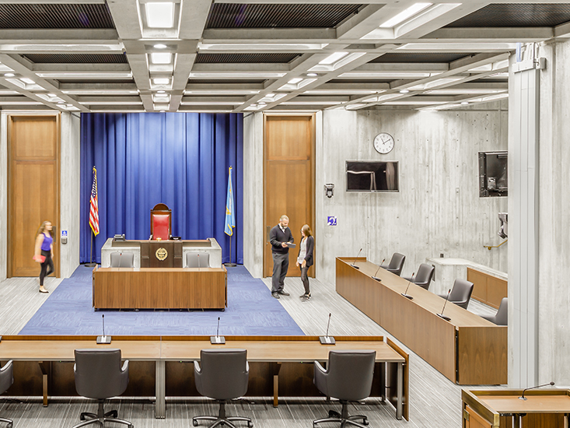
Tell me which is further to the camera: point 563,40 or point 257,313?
point 257,313

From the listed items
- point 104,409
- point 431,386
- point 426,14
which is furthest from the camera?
point 431,386

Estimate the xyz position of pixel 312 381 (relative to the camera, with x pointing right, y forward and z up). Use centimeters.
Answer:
(29, 765, -193)

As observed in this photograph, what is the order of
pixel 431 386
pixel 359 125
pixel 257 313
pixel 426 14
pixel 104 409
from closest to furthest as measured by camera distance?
1. pixel 426 14
2. pixel 104 409
3. pixel 431 386
4. pixel 257 313
5. pixel 359 125

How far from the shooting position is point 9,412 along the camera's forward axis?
21.8 ft

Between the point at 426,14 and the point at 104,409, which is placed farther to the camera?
the point at 104,409

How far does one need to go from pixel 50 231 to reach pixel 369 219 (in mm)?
7288

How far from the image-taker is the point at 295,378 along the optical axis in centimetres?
759

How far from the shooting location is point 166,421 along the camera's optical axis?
6.67 meters

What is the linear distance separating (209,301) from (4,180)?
19.7 feet

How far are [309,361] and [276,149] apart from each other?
9.44 metres

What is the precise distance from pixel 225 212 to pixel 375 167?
4222 mm

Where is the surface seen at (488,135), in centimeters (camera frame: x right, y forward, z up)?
(451, 1618, 176)

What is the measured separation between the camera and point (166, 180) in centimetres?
1816

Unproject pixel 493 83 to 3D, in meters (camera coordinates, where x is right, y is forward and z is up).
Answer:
(3.24, 11.43, 2.07)

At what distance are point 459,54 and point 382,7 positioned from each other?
355cm

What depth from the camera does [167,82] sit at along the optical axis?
9558mm

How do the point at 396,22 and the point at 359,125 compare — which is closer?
the point at 396,22

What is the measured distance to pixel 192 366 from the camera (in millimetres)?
7381

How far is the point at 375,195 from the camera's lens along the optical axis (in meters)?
15.8

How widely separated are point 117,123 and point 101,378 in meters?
12.6

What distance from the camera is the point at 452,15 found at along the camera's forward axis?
5640 mm

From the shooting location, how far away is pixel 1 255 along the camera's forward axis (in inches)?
555
